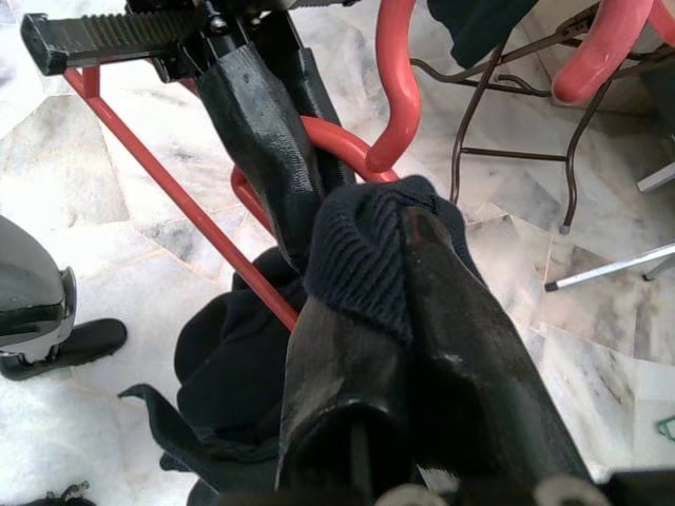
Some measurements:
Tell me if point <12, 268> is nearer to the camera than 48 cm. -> yes
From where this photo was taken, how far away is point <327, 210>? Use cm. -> Point <327, 210> sits about 7.0 cm away.
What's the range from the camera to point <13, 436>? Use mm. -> I'd estimate 676 mm.
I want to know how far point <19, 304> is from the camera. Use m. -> 0.382 m, roughly.
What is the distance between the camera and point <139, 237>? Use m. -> 0.879 m.
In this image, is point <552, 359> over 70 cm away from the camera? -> yes
